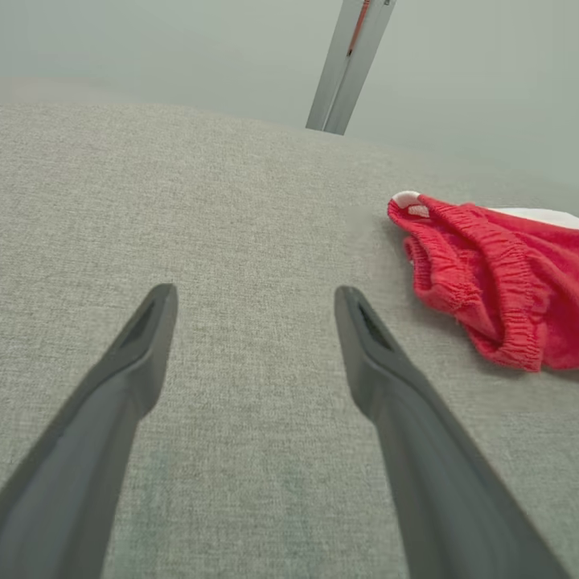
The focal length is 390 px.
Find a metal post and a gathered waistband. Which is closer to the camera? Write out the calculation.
Metal post: pixel (347, 64), depth: about 65.2 cm
Gathered waistband: pixel (492, 289), depth: about 20.9 cm
Depths: 20.9 < 65.2
Closer to the camera: gathered waistband
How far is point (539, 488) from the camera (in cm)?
16.8
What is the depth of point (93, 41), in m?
0.619
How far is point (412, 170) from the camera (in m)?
0.367
